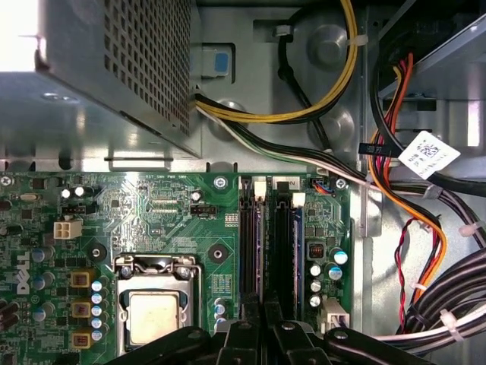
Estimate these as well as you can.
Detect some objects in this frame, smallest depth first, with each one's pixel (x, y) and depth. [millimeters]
white cable tie: [447, 318], 118 mm
black cable bundle: [421, 346], 120 mm
black cable bundle: [466, 278], 122 mm
white cable tie: [359, 40], 139 mm
white cable tie: [467, 230], 140 mm
yellow and black cable: [317, 109], 154 mm
silver computer processor: [158, 296], 178 mm
green motherboard: [82, 255], 184 mm

